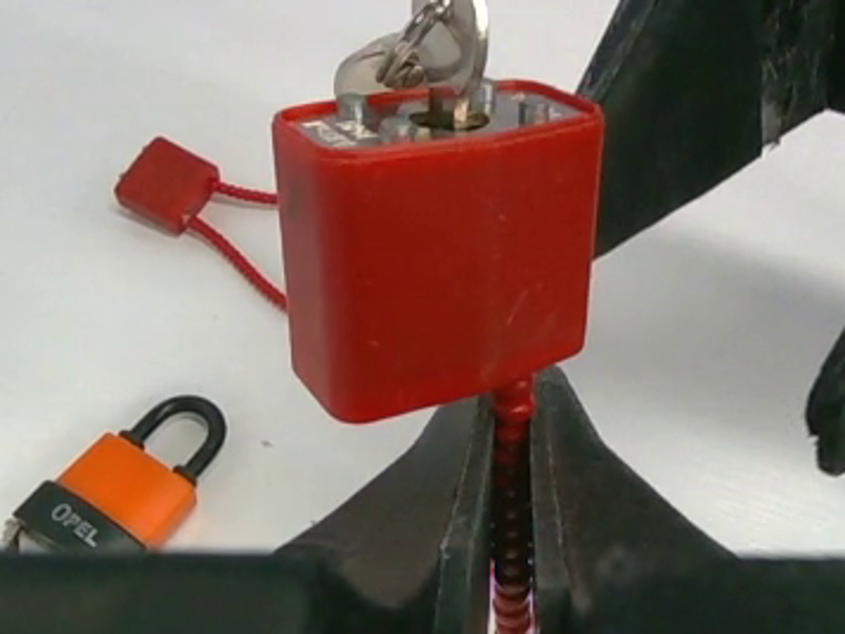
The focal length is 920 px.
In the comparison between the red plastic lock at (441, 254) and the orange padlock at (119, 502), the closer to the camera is the red plastic lock.
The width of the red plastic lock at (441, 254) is 3.3 centimeters.
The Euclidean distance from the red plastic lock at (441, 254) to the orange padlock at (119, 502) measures 27.1 centimeters.
